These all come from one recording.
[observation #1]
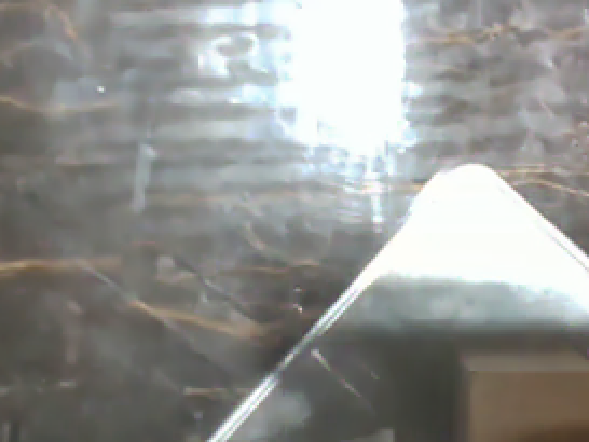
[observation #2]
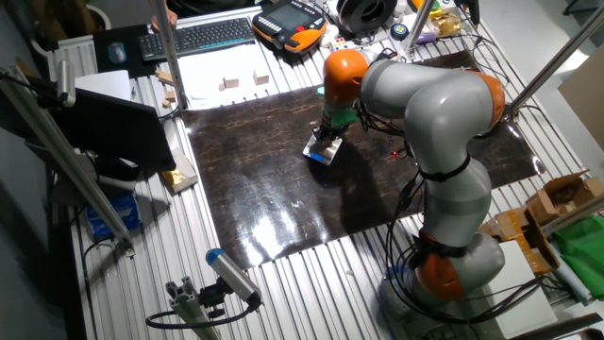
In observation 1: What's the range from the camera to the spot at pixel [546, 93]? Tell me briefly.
25.6 centimetres from the camera.

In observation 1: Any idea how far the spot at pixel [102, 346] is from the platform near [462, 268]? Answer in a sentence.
That's roughly 9.7 centimetres.

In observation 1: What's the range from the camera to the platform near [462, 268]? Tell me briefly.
25.4 centimetres.

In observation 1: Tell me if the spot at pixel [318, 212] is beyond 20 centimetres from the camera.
Yep

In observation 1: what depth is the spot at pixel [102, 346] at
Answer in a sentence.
The depth is 26.2 centimetres.

